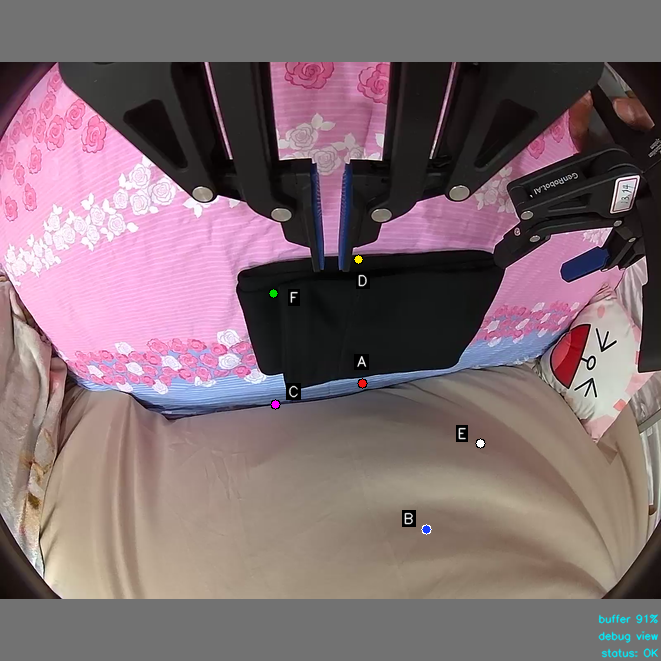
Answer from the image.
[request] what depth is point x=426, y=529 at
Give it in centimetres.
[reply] 24.5 cm
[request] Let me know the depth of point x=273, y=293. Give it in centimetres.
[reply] 24.3 cm
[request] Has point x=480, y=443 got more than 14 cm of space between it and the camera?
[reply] yes
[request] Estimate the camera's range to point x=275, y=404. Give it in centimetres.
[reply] 45.7 cm
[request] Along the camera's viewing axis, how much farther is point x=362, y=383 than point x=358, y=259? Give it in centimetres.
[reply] 22.2 cm
